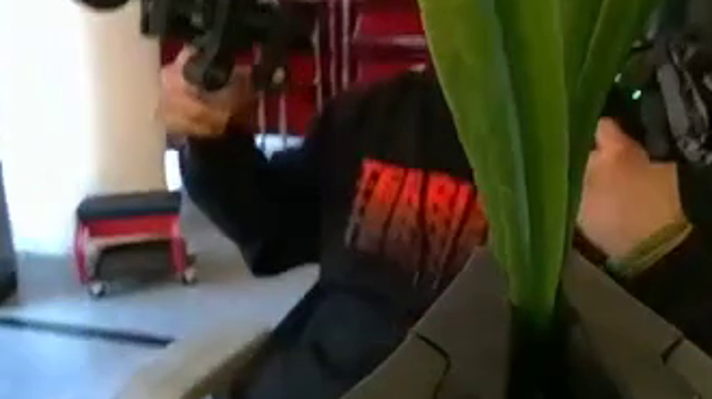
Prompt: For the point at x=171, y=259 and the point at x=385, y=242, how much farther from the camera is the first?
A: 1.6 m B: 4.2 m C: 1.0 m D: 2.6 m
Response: D

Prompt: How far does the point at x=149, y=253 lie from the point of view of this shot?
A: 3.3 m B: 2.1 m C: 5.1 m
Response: A

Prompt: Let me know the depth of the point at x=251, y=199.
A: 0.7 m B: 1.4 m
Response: A

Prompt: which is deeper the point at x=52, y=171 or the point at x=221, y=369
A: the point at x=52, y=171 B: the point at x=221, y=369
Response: A

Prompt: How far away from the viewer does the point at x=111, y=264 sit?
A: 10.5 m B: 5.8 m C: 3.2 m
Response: C

